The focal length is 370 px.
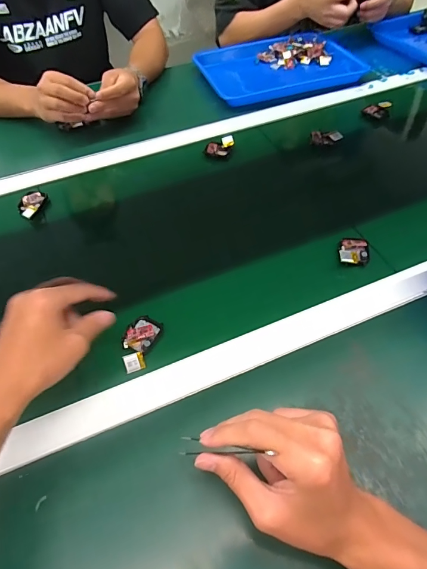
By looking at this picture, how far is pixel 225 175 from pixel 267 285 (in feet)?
0.810

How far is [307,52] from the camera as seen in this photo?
2.749 ft

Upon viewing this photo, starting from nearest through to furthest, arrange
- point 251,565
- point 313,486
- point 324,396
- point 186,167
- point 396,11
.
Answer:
point 313,486
point 251,565
point 324,396
point 186,167
point 396,11

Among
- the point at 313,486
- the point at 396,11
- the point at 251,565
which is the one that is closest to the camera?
the point at 313,486

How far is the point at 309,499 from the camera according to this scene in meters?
0.253

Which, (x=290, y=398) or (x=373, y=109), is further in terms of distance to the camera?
(x=373, y=109)

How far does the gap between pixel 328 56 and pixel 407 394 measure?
2.563 ft

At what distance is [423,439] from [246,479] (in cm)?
19.3

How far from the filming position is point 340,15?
2.698 ft

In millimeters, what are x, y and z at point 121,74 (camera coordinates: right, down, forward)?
(-167, -380, 673)

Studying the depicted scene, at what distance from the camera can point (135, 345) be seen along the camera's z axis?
422mm

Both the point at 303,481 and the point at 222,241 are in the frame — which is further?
the point at 222,241

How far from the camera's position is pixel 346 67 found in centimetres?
82.2

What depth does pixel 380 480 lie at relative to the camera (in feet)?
1.101

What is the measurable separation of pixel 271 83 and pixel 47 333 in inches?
30.55

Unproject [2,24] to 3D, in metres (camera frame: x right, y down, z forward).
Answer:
(-0.454, -0.557, 0.797)

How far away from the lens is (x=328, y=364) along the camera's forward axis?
39.3 centimetres

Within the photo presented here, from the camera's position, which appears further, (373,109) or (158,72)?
(158,72)

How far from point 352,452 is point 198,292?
0.890 ft

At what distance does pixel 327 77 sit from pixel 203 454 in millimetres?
842

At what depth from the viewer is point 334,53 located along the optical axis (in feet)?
2.780

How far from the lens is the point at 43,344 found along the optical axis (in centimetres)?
31.5

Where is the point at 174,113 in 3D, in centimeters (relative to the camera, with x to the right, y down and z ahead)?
(-8.1, -35.7, 77.2)
